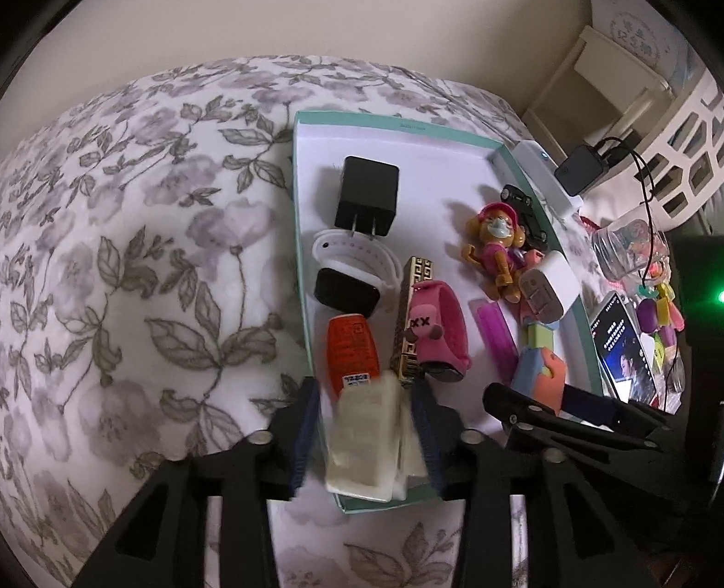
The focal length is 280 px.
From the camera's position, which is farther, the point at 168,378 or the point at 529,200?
the point at 529,200

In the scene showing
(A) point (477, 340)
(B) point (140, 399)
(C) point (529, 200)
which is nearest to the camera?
(B) point (140, 399)

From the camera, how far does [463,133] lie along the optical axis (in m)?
0.256

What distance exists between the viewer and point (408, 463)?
0.107m

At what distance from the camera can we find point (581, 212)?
0.324 m

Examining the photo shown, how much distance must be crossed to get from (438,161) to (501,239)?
4.61 inches

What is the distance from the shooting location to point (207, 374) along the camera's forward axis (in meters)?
0.146

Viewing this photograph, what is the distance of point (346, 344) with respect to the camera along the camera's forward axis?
15.0 centimetres

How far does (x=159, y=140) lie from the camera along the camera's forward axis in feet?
0.684

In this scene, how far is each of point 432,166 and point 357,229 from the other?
0.126 metres

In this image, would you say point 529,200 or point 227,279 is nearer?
point 227,279

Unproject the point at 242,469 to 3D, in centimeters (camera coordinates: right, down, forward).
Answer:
(-3.1, 4.4, 5.7)

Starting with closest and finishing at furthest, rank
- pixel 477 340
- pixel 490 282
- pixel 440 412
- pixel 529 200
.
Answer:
pixel 440 412 < pixel 477 340 < pixel 490 282 < pixel 529 200

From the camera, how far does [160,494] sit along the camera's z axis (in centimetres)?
4.4

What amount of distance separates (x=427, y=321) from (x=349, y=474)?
0.259ft

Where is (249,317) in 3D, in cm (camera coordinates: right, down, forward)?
(-7.0, 1.4, 16.6)

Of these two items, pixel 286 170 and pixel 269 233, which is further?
pixel 286 170

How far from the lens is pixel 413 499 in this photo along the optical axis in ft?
0.383

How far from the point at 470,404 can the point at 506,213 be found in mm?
150

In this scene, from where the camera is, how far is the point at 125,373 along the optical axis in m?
0.131

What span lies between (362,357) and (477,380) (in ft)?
0.292

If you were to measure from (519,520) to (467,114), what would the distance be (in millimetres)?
480

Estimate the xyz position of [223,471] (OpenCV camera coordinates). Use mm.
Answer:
(-39, 48, 60)
